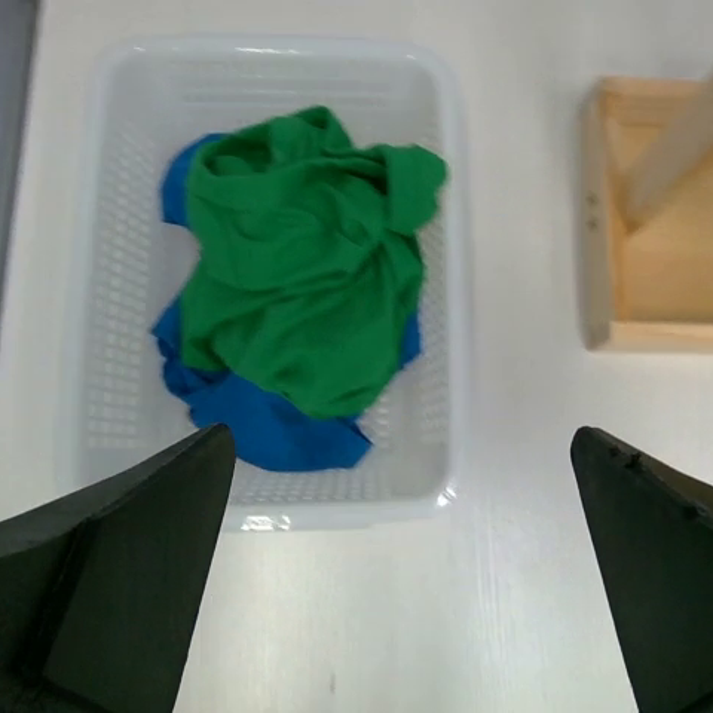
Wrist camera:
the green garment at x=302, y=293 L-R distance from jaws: 7.6 cm left.
